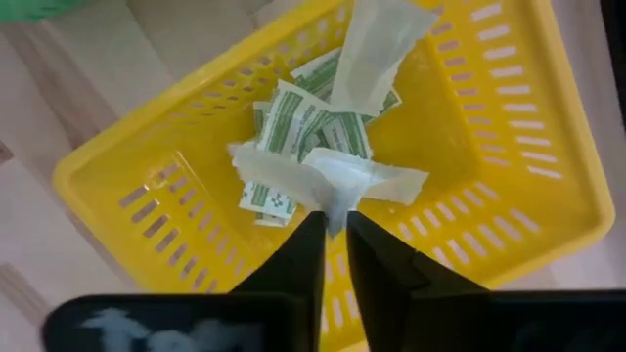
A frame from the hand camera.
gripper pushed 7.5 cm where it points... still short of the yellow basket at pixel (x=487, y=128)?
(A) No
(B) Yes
(A) No
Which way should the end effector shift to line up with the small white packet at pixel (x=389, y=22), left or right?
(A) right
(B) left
(A) right
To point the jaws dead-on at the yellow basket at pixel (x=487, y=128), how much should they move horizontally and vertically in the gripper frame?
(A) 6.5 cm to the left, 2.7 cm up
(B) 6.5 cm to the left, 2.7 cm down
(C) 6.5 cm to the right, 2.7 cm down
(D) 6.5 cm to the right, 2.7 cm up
(D) 6.5 cm to the right, 2.7 cm up
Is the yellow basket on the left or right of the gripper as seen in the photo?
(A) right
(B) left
(A) right
